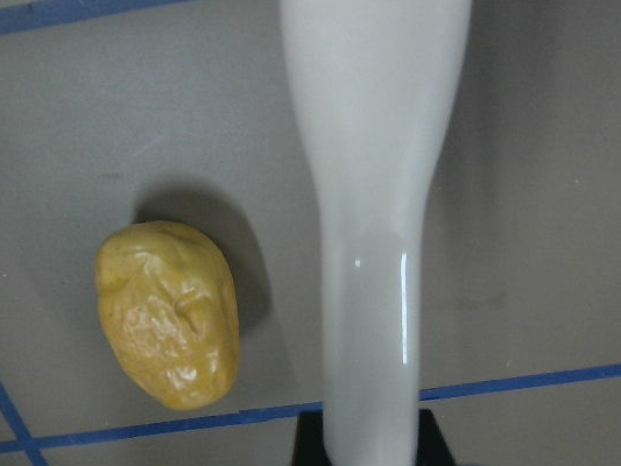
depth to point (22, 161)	0.255 metres
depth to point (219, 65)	0.235 metres
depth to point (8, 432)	0.338 metres
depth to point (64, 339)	0.304 metres
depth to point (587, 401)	0.327 metres
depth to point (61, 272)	0.284 metres
